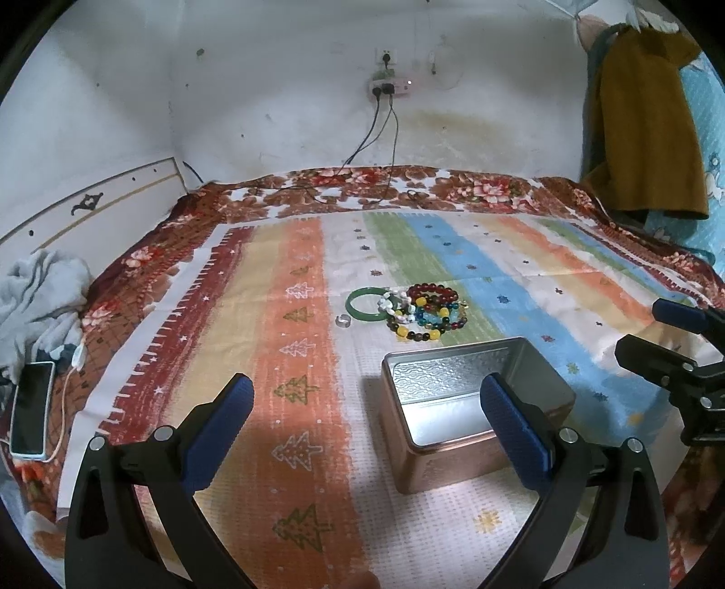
[request] For this image, determine the depth of pixel [180, 348].
[A] 1324 millimetres
[B] 2755 millimetres
[C] 637 millimetres
[D] 306 millimetres
[reply] D
[request] Can you tell how far pixel [590, 173] is from the camera?
[A] 1929 millimetres
[B] 1051 millimetres
[reply] B
[request] Which of these is closer to the viewer: pixel [376, 352] or pixel [536, 273]?
[A] pixel [536, 273]
[B] pixel [376, 352]
[reply] B
[request] How far off is pixel [228, 232] from whoever took this picture?
[A] 160 millimetres
[B] 333 millimetres
[C] 690 millimetres
[reply] C
